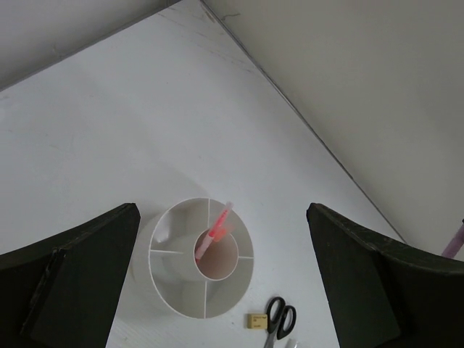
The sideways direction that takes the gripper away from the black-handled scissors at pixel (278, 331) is left.
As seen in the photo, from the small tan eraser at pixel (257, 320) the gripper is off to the left.
